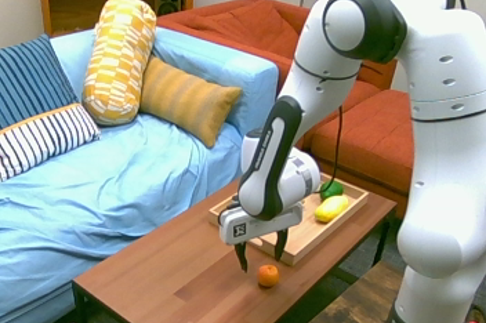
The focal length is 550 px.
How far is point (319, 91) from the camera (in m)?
0.905
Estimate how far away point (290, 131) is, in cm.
93.4
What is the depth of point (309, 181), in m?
1.068
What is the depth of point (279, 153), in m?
0.962
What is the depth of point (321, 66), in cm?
88.2
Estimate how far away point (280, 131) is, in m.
0.947
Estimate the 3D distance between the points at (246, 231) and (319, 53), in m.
0.461
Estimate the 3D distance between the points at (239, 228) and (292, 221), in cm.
13.4
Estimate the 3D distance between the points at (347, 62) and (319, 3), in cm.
10.2
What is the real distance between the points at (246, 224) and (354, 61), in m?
0.450
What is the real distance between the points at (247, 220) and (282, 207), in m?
0.178
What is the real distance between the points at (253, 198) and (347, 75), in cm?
27.5
